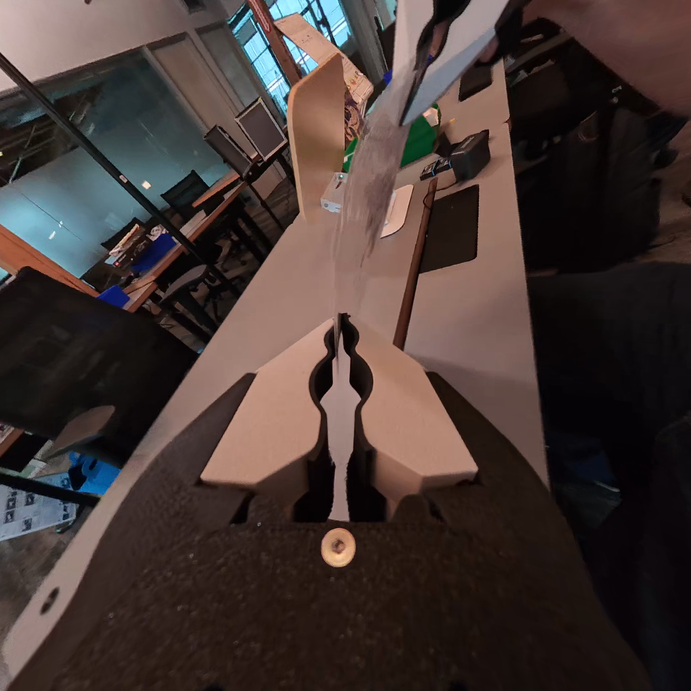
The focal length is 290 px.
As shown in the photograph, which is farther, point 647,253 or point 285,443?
point 647,253

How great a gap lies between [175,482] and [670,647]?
1.310 ft

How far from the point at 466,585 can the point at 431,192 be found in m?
0.78

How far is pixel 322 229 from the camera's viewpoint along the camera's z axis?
91.4 cm

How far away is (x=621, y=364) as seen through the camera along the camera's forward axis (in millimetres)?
386

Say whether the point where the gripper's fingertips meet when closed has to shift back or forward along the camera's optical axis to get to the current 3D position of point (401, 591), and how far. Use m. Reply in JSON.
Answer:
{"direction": "back", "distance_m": 0.108}

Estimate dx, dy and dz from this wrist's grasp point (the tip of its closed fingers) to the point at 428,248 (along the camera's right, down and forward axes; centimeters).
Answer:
(15.8, -16.9, 39.7)

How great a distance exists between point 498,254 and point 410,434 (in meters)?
0.46

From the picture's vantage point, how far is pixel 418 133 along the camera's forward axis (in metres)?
0.82

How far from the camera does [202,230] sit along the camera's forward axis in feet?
7.14

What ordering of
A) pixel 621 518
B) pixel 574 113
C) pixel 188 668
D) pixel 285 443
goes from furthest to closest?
pixel 574 113 → pixel 621 518 → pixel 285 443 → pixel 188 668

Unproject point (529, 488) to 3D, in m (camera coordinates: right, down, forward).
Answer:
(0.040, 0.031, 0.063)

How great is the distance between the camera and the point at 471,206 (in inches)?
22.20

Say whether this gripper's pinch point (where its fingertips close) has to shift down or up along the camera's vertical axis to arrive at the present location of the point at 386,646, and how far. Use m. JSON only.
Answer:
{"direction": "down", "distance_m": 0.056}

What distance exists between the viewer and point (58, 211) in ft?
10.30

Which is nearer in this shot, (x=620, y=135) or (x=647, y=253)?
(x=620, y=135)

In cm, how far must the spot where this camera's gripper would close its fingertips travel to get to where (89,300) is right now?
118.4

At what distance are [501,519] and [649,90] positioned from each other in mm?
438

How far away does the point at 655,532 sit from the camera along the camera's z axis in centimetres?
28.3

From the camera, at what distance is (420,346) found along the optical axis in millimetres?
409

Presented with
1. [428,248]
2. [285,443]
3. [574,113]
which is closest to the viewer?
[285,443]

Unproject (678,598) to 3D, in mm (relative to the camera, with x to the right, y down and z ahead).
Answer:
(280, 213, 244)

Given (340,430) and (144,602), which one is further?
(340,430)

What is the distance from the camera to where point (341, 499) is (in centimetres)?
32.8

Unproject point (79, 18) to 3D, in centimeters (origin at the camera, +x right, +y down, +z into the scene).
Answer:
(-307.1, -377.7, 334.5)

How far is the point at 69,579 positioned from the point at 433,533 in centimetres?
72.7

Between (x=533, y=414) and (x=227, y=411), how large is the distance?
299 millimetres
